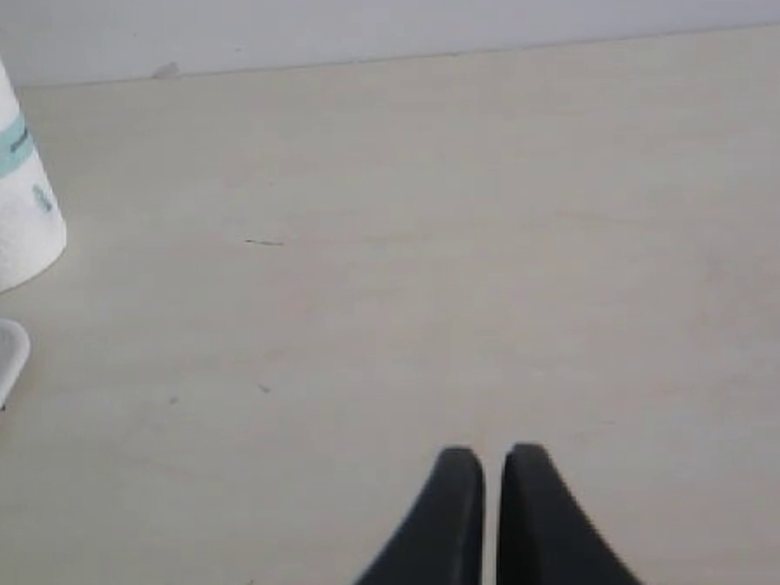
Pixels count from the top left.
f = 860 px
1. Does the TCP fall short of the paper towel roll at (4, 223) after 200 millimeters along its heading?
yes
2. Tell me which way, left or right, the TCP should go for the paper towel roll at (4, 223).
That's left.
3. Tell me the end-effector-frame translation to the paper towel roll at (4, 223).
Go 244 millimeters to the left, 54 millimeters down and 318 millimeters forward.
